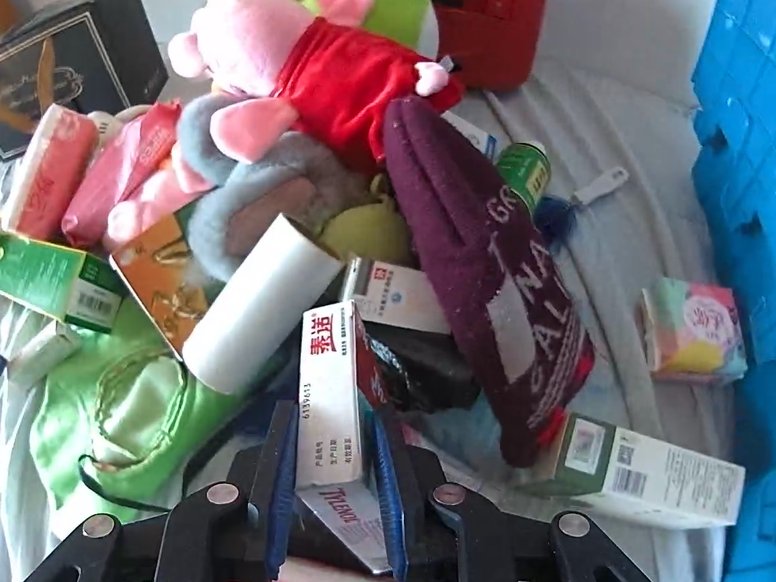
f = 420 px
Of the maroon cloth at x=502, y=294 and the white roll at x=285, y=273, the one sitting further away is the white roll.
